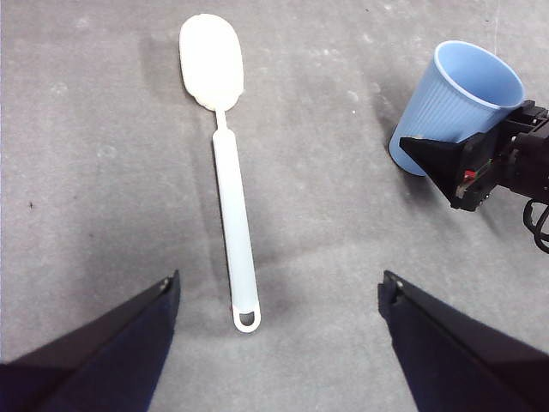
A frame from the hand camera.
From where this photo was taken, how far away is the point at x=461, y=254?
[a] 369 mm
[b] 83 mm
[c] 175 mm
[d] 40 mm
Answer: [a]
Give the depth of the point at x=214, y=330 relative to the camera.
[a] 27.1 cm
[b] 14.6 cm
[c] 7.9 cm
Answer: [a]
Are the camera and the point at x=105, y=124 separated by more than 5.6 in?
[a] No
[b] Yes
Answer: [b]
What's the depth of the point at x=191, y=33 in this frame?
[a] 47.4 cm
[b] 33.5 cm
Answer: [b]
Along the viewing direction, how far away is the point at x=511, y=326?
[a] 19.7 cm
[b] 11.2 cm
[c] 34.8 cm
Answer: [c]
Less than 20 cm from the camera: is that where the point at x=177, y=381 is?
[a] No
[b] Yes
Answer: [a]
